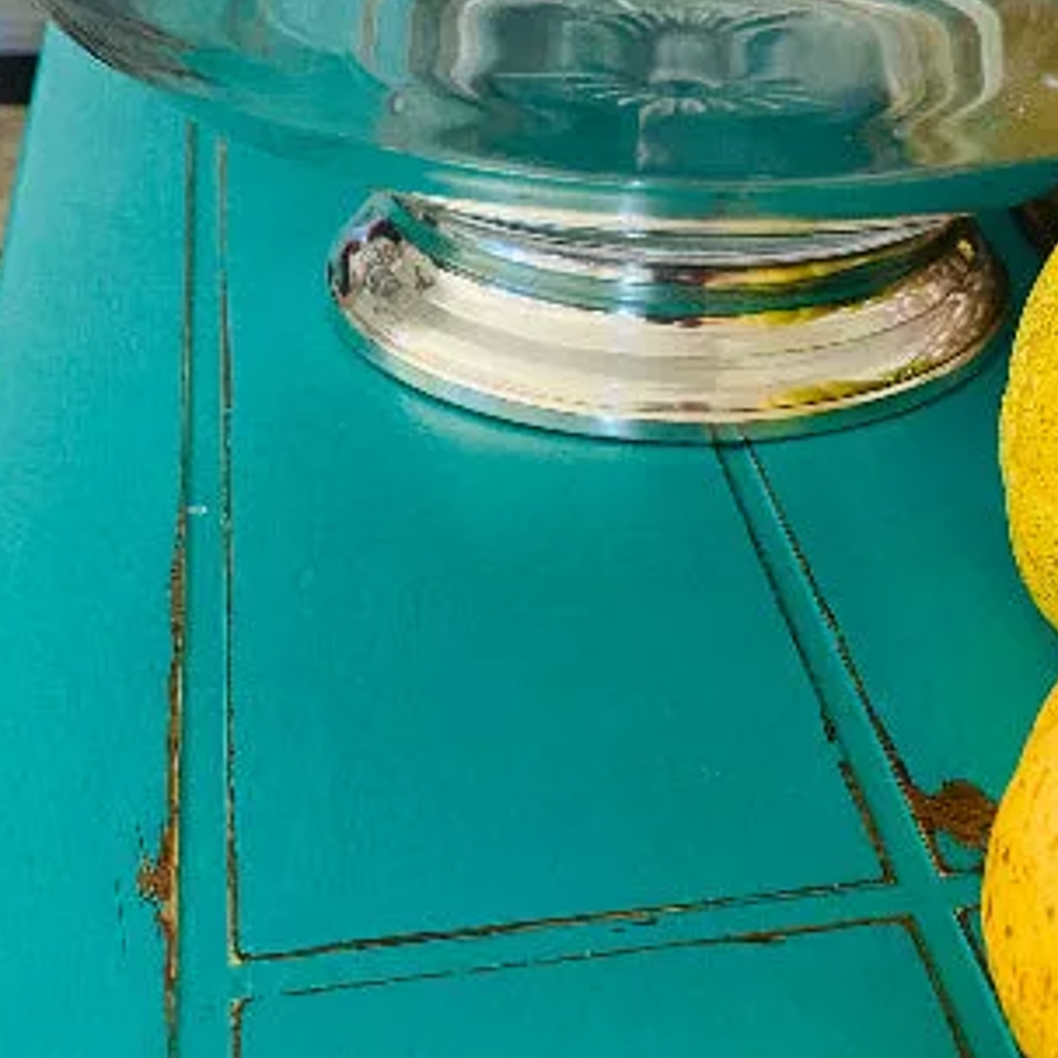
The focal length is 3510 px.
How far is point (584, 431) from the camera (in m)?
0.56
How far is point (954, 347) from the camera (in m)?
0.59
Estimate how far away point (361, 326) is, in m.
0.58
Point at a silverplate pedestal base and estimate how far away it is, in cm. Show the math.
Location: (665, 316)
Edge pixels: (336, 302), (993, 329)
Span in pixels = √((993 - 336)² + (329 - 302)²) = 658 px
Actual span ≈ 10.7 cm
Depth = focal length × actual span / span in pixels = 3510 × 10.7 / 658 = 57.1 cm
